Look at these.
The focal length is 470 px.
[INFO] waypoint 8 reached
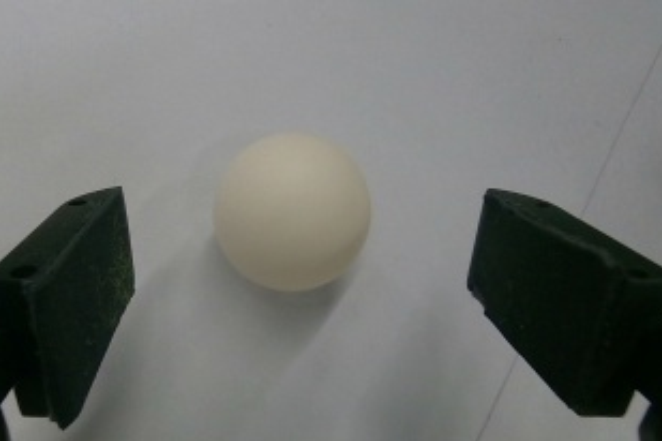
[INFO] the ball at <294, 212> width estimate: 37 mm
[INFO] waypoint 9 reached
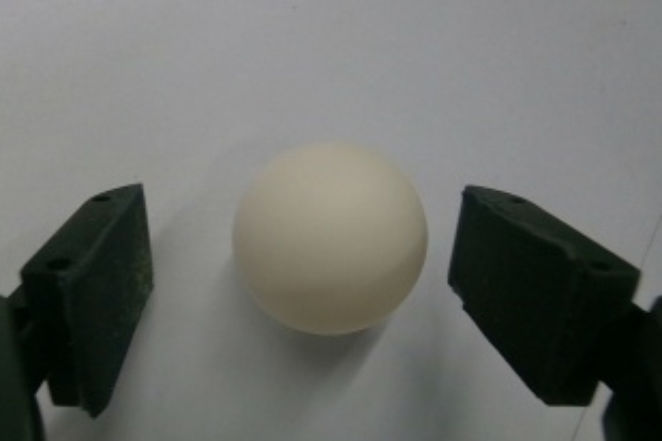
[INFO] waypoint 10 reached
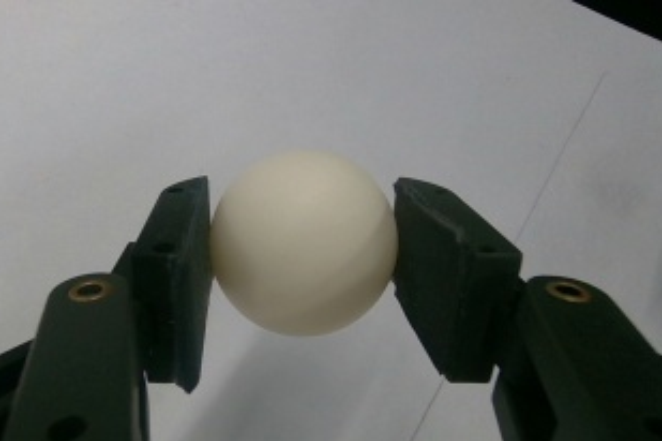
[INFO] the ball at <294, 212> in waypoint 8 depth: 103 mm
